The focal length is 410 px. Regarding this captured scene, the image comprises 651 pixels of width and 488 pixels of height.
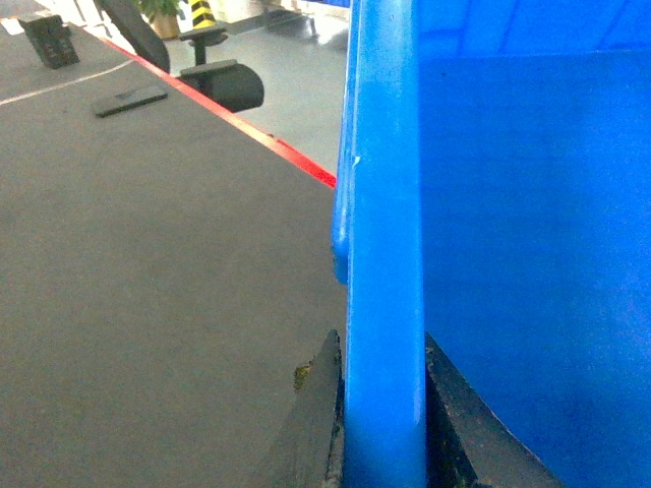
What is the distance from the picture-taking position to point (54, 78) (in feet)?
3.888

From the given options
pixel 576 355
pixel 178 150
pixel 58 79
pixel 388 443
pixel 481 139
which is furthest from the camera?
pixel 58 79

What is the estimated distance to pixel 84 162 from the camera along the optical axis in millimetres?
832

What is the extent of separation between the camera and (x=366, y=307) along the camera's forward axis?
7.9 cm

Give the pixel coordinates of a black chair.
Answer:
(219, 76)

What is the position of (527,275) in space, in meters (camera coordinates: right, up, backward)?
(0.112, -0.012, -0.238)

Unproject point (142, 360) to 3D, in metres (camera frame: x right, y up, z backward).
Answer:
(-0.214, -0.119, -0.456)

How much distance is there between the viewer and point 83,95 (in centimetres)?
107.7

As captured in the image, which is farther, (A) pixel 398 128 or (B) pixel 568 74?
(B) pixel 568 74

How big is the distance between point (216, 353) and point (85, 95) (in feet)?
3.176

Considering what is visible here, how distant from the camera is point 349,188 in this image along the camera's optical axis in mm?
89

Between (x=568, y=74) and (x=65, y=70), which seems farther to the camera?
(x=65, y=70)

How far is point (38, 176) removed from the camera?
2.640ft

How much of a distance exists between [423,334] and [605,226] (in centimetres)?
21.8

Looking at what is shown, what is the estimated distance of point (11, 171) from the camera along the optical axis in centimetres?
82.6

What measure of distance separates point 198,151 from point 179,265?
13.21 inches

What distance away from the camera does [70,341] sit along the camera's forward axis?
482 millimetres

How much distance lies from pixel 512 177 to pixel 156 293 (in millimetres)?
458
